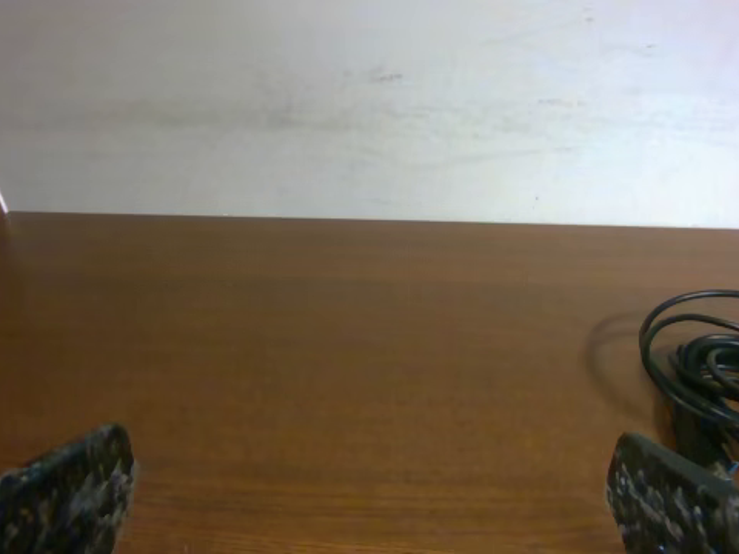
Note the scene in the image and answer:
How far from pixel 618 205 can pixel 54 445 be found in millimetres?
617

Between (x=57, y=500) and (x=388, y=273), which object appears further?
(x=388, y=273)

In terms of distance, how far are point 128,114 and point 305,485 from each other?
0.530 m

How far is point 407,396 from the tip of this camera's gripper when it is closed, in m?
0.275

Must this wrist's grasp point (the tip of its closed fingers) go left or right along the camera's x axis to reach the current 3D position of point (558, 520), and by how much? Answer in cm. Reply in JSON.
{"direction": "right", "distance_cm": 10.4}

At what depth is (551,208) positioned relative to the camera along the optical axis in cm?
61.9

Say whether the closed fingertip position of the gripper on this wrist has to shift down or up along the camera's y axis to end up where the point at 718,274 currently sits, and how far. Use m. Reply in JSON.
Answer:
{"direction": "up", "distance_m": 0.036}

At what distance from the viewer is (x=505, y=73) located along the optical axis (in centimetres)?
55.4

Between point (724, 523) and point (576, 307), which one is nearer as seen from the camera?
point (724, 523)

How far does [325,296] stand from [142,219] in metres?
0.332

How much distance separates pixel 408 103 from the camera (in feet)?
1.913

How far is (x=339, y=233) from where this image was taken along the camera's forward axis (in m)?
0.617

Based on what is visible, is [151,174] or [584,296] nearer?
[584,296]

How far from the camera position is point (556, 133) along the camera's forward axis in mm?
577

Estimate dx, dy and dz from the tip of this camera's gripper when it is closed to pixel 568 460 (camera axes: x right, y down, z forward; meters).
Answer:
(0.124, 0.082, 0.215)

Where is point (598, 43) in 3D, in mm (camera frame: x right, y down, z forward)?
(247, -252, 529)

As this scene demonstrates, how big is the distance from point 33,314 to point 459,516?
16.79 inches

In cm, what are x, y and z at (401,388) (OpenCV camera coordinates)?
(2.4, 8.3, 37.2)

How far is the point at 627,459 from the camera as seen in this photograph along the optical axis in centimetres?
9.0

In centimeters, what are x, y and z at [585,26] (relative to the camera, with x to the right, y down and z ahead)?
(23.1, -26.7, 52.3)

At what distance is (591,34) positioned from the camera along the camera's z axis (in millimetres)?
526

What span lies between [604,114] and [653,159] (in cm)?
8.3

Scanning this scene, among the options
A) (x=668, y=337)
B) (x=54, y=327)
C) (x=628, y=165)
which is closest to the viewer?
(x=668, y=337)

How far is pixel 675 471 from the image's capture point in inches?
3.01

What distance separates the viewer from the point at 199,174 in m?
0.654

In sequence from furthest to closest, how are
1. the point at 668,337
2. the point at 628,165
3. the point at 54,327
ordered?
1. the point at 628,165
2. the point at 54,327
3. the point at 668,337

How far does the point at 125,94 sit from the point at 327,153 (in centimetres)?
25.5
